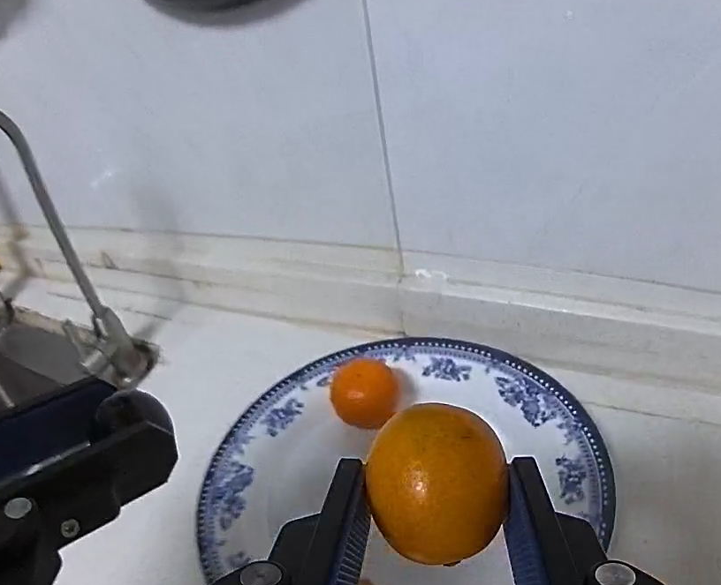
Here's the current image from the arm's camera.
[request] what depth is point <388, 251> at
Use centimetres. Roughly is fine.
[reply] About 36 cm from the camera.
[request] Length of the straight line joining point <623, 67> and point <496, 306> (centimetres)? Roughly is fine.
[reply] Looks like 16 cm.
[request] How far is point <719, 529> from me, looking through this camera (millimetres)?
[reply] About 213 mm.
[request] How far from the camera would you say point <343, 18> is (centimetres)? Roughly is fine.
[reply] I'd say 27 cm.
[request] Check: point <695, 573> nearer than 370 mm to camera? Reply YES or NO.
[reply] YES
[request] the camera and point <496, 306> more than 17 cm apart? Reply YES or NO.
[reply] YES
